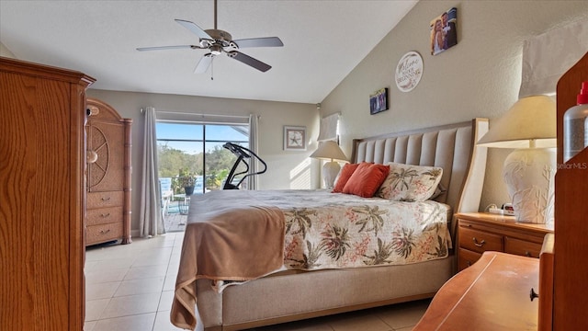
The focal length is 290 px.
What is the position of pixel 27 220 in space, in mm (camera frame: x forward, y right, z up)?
(889, -824, -169)

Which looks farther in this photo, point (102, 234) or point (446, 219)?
point (102, 234)

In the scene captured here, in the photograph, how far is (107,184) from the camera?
13.3 feet

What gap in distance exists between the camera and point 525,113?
5.69ft

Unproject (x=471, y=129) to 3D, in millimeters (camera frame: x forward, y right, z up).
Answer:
(2320, 1433, 292)

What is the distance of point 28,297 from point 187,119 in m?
4.27

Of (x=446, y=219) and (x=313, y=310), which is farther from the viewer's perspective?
(x=446, y=219)

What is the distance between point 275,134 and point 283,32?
2.17 meters

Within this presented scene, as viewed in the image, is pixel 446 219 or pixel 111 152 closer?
pixel 446 219

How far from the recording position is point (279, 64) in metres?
4.08

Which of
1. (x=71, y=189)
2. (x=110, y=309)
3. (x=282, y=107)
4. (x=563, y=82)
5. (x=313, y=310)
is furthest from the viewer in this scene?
(x=282, y=107)

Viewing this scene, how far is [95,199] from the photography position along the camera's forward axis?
3.92 m

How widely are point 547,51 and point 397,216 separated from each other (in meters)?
1.43

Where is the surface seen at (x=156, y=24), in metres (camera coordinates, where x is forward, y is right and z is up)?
(3.06, -1.46, 1.50)

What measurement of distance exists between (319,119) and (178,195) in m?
2.97

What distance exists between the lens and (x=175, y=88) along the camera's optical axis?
460cm

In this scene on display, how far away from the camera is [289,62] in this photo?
402 centimetres

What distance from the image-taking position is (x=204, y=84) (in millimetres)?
4504

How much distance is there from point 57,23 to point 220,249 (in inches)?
120

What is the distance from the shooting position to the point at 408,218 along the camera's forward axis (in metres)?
2.09

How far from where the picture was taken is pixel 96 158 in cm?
368

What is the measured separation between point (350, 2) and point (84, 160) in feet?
9.51

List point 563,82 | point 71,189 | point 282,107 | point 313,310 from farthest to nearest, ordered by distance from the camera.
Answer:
point 282,107 > point 313,310 > point 71,189 > point 563,82
